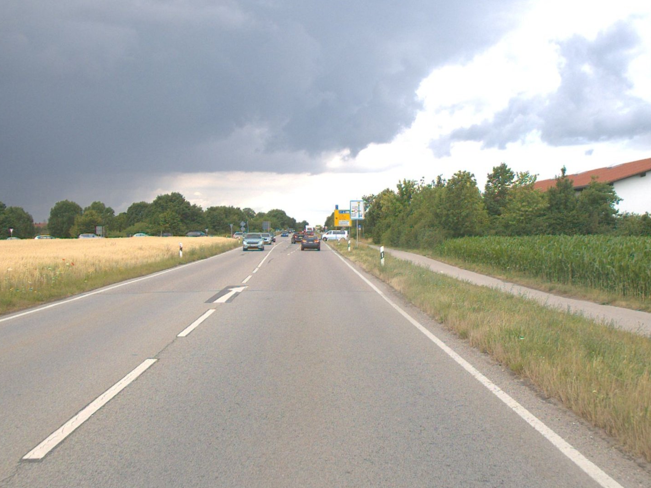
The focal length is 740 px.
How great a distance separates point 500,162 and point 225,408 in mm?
66524

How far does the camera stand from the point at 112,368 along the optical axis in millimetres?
8463

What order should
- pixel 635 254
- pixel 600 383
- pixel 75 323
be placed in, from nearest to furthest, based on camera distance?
1. pixel 600 383
2. pixel 75 323
3. pixel 635 254

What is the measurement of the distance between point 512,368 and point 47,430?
5.03 metres

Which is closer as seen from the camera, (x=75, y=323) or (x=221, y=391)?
(x=221, y=391)

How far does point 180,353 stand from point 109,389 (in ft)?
7.32

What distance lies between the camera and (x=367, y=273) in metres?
28.9

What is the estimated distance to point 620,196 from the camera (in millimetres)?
71229

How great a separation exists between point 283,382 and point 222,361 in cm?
161

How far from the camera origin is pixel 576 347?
28.5 feet

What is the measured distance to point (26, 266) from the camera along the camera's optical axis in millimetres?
21542

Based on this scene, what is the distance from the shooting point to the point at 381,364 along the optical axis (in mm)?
8807

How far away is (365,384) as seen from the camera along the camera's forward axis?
7.71 metres

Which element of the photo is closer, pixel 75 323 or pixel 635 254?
pixel 75 323

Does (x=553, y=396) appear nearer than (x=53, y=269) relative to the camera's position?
Yes

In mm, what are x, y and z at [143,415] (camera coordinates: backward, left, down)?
(-6285, 1550, 1385)

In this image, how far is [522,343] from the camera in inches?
342

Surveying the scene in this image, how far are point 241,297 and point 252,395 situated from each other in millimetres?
10504

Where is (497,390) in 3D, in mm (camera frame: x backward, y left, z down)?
(-7395, -1718, 1395)

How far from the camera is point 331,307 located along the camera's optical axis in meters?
15.5

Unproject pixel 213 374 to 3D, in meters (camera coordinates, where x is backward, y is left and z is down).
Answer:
(-8.06, 1.23, 1.36)

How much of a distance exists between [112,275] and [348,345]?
17.6 meters

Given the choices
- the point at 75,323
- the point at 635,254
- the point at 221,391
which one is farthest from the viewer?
the point at 635,254
